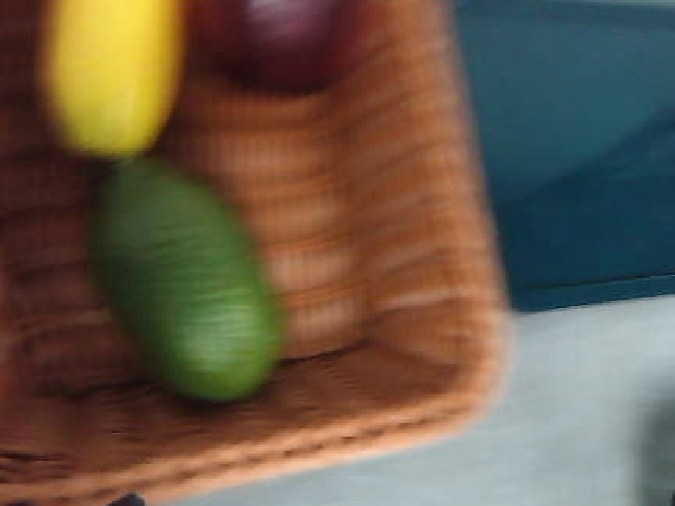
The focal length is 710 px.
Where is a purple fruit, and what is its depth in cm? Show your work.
Pixel: (285, 19)
Edge pixels: (191, 28), (342, 28)
Apparent span = 342 − 191 = 151 px
Real span ≈ 5.3 cm
Depth = focal length × real span ÷ apparent span = 710 × 5.3 ÷ 151 = 24.9 cm
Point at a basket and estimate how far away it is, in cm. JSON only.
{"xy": [416, 364], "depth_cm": 28.0}
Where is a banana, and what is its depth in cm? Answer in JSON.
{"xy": [111, 52], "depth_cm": 24.1}
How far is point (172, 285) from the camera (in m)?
0.242
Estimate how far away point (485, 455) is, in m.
0.328
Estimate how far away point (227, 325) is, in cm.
24.7
